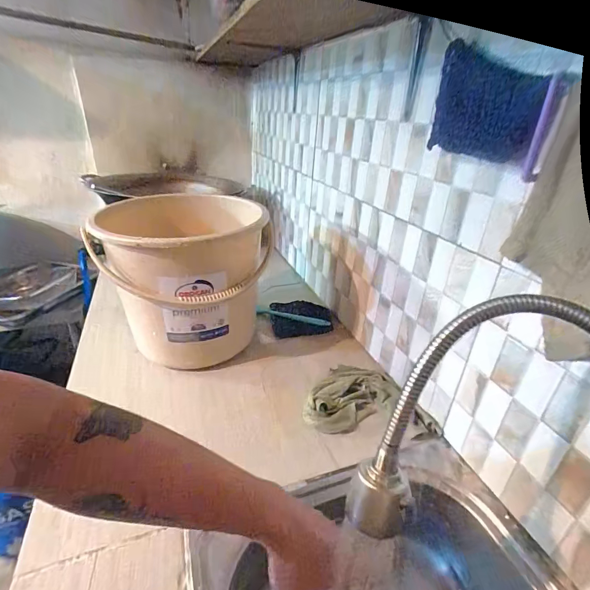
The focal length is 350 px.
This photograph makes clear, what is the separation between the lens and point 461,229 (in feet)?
1.560

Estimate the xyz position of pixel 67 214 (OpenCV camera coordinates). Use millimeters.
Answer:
(-826, -293, 1278)

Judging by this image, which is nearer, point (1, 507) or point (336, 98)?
point (336, 98)

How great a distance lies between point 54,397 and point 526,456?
51.2 cm

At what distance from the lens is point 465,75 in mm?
401

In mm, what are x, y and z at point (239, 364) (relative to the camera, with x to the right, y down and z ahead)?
(-115, 143, 721)

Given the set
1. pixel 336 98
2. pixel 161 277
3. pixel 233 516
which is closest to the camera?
pixel 233 516

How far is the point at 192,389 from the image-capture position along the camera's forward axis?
652 millimetres

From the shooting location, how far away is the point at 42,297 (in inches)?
40.08

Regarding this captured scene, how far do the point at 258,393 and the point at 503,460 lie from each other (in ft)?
1.274

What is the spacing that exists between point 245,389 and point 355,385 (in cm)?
20.4

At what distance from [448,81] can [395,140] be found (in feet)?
0.483

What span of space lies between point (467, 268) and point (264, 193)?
2.964 ft

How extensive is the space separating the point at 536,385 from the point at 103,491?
0.454 meters

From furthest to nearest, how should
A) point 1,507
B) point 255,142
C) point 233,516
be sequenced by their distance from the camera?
point 255,142, point 1,507, point 233,516

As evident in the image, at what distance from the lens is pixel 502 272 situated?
433 millimetres

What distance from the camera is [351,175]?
0.721m

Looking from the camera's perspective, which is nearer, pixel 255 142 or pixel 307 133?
pixel 307 133

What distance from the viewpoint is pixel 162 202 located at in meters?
0.805

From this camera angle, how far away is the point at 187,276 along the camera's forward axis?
0.580 meters

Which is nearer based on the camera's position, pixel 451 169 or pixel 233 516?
pixel 233 516

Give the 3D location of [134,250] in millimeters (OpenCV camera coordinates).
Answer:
(-249, -68, 544)

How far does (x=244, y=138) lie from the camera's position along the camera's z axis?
1060mm
